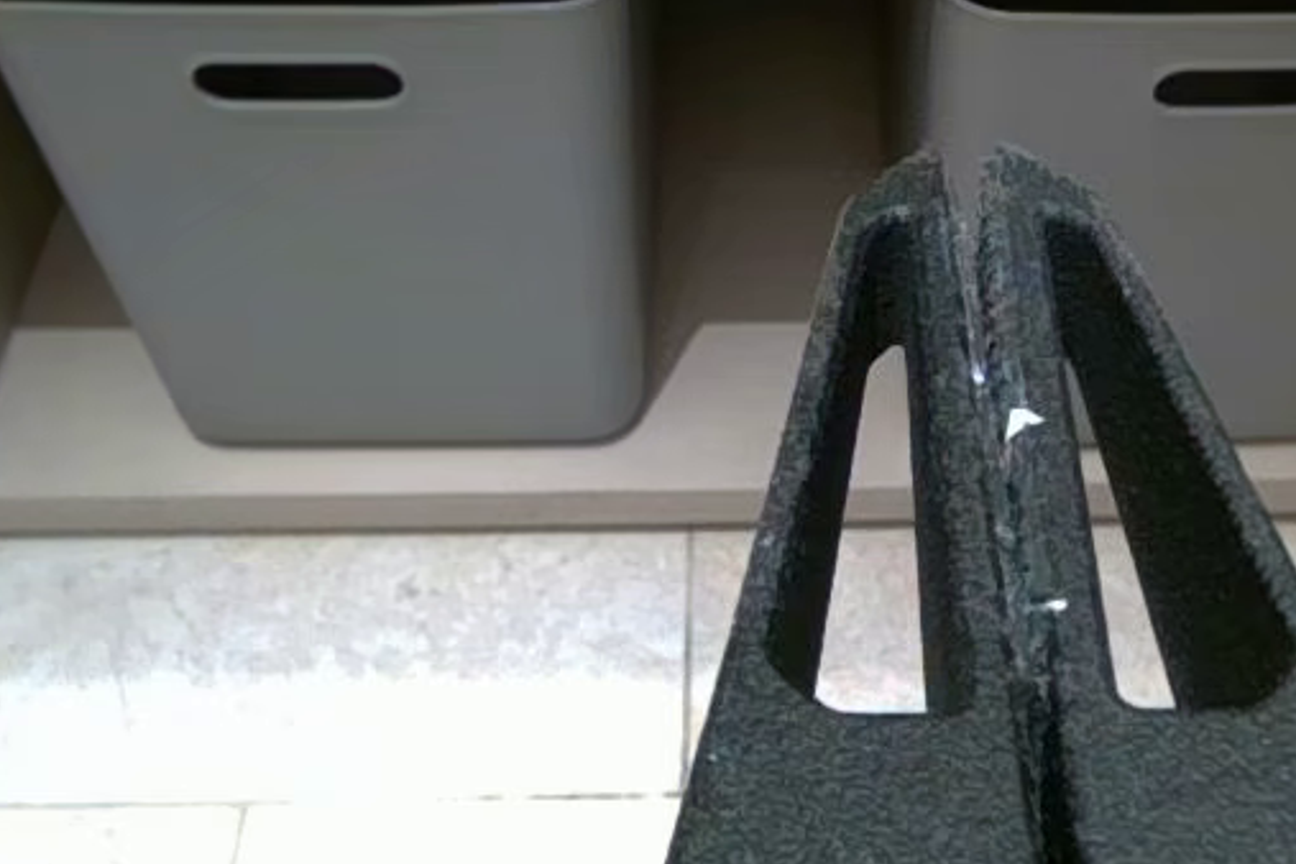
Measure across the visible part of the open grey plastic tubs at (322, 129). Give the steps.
Actual span ≈ 23.8 cm
Opposite edges: (31, 129), (640, 129)
Span in pixels = 640 − 31 = 609 px
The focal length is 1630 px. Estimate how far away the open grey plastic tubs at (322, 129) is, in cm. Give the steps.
Distance from the camera = focal length × actual span / span in pixels = 1630 × 23.8 / 609 = 63.7 cm
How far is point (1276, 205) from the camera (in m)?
0.709
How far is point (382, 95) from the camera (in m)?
0.651
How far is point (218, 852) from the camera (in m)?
0.723
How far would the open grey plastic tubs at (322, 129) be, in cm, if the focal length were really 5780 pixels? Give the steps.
Distance from the camera = focal length × actual span / span in pixels = 5780 × 23.8 / 609 = 225.9 cm
